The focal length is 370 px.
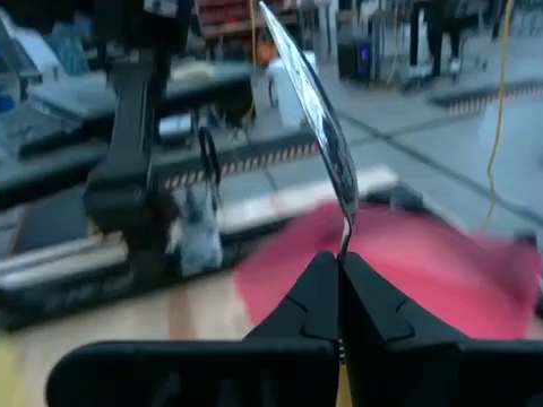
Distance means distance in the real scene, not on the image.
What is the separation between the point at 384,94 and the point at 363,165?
1.875 m

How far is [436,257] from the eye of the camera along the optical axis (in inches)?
16.20

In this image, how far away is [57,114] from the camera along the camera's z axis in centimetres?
92.9

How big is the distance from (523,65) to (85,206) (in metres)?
5.507

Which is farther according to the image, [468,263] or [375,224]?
[375,224]

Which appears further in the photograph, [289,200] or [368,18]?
[368,18]

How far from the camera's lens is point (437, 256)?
1.345 feet

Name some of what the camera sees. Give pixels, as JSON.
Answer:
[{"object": "metal bowl", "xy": [313, 96]}]

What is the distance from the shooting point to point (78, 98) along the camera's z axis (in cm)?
90.4

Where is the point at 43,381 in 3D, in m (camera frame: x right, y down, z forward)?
(-0.222, 0.174, 0.374)

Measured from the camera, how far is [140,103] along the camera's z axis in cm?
47.7

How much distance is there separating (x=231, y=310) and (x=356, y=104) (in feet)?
12.669

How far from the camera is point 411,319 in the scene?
6.4 centimetres

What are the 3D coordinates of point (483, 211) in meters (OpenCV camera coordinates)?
(1.183, 0.047, 1.945)

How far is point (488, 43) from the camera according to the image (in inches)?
186.72

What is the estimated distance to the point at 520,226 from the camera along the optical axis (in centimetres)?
179.0

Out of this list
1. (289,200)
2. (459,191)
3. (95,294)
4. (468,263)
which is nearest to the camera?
(468,263)

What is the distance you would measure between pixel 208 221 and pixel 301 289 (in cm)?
48.0
